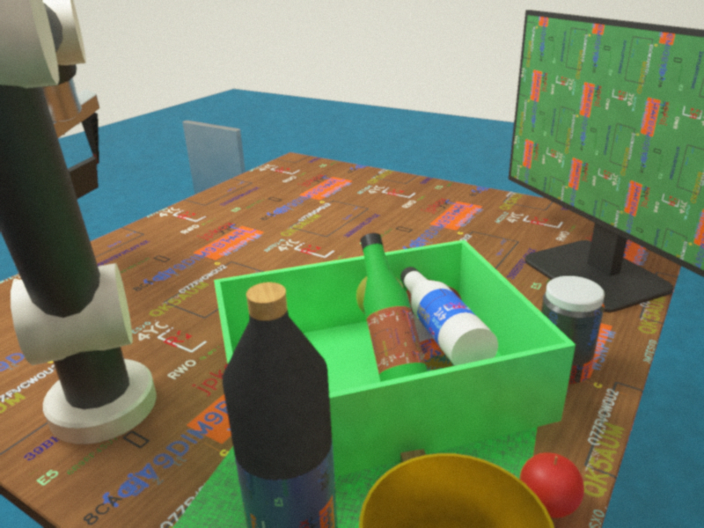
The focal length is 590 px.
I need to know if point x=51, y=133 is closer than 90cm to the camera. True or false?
true
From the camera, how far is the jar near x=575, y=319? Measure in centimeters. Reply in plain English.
Estimated at 75.9cm.
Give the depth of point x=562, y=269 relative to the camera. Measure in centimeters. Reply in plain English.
Point x=562, y=269 sits about 108.0cm away.
